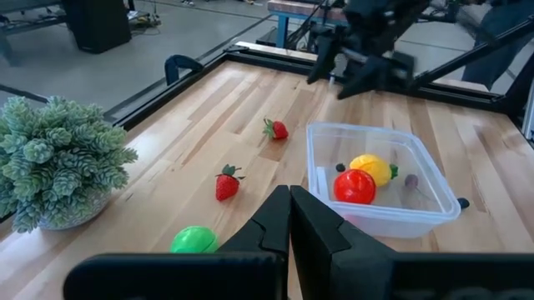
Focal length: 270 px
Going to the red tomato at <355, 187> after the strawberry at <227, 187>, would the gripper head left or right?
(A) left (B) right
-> B
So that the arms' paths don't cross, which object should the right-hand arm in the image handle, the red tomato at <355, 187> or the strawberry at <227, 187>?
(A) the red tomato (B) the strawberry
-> A
